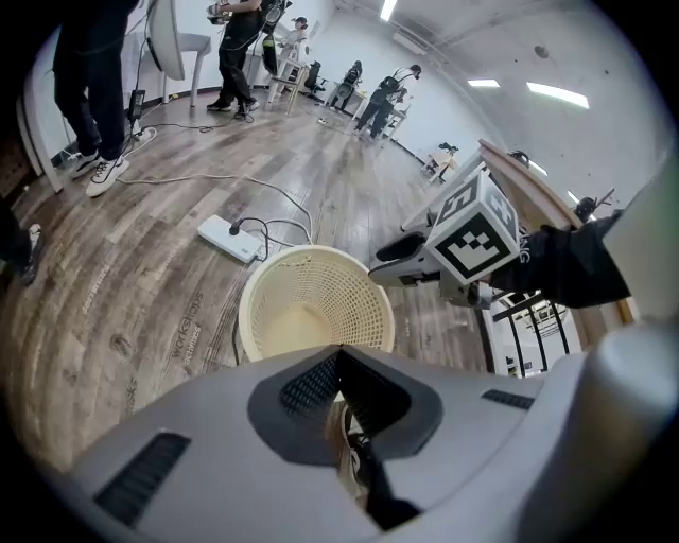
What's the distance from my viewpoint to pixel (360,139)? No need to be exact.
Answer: 227 cm
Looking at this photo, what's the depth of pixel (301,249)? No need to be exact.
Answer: 31 cm
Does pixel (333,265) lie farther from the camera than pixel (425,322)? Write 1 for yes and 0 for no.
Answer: 0
